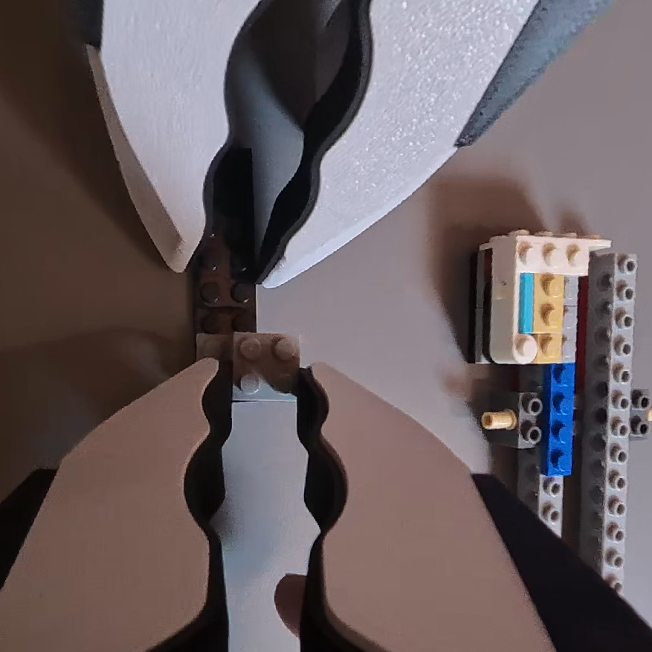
Query: Tell me the distance between the camera and pixel (x=602, y=487).
Result: The depth is 18.7 centimeters.
Query: Between pixel (x=419, y=294) and pixel (x=527, y=166), what's the distance?
Result: ~5.3 centimeters
Query: Compute the depth of pixel (x=131, y=562) in camera coordinates.
Result: The depth is 7.3 centimeters.
Query: Depth ordering question: pixel (x=419, y=294) in front of pixel (x=347, y=118) relative to the camera?
Result: no
